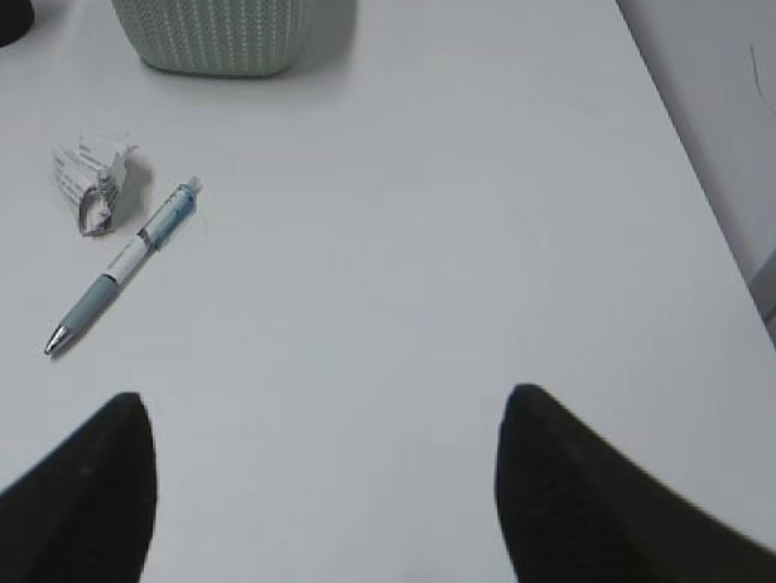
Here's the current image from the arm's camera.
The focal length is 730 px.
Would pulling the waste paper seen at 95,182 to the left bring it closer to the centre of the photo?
No

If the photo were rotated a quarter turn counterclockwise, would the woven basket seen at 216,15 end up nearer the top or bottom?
Bottom

